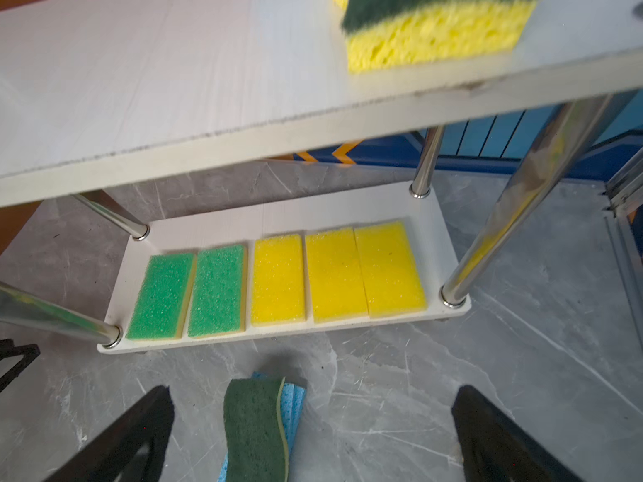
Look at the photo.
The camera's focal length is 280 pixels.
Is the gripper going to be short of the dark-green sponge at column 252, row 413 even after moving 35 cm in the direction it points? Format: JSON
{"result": false}

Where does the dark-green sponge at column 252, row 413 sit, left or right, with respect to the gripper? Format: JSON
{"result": "left"}

